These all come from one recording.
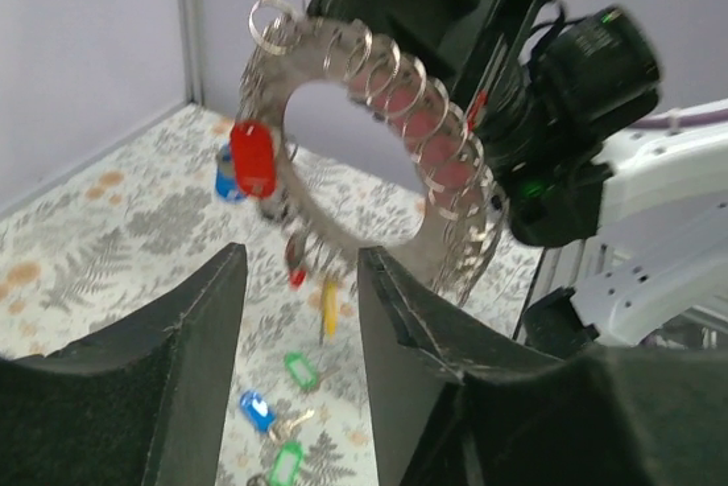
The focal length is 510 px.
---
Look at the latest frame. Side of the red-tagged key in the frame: left.
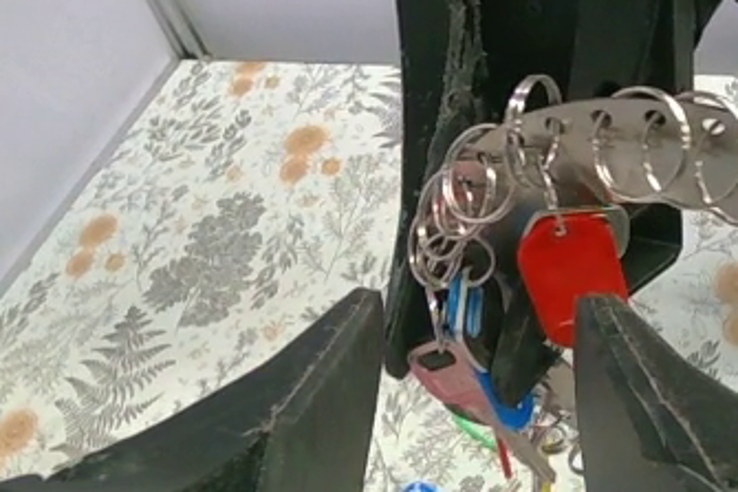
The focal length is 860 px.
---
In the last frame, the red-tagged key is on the right.
